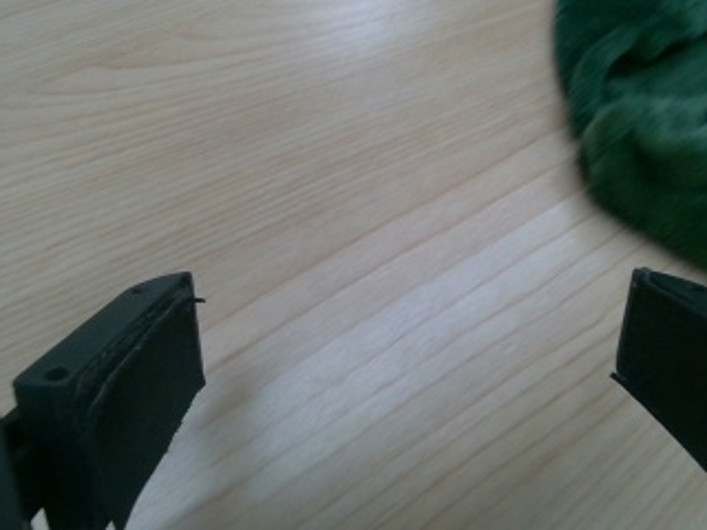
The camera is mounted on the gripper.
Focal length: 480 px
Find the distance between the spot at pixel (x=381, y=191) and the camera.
~5.8 inches.
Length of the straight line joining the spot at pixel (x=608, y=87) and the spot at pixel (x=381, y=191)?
~3.4 inches.
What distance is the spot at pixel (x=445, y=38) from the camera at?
~7.0 inches.
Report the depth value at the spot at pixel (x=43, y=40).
~6.6 inches.
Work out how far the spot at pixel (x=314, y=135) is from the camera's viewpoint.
~6.1 inches.
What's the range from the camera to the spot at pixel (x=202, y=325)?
~5.1 inches.
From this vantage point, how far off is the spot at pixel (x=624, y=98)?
~5.8 inches.
